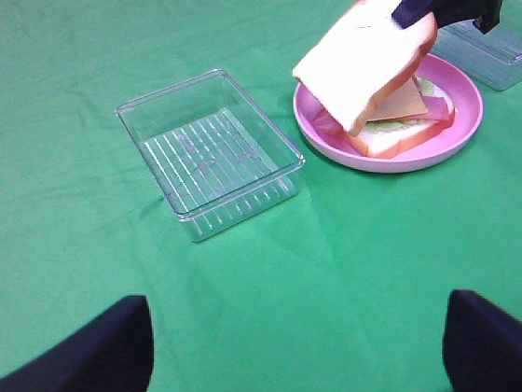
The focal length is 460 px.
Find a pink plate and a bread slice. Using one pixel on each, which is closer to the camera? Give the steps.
Pink plate: at (450, 78), depth ≈ 55.7 cm
Bread slice: at (365, 56), depth ≈ 43.1 cm
Compare the depths: 43.1 < 55.7
Answer: bread slice
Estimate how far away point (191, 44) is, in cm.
68.0
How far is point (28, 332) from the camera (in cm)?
39.1
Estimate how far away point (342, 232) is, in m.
0.443
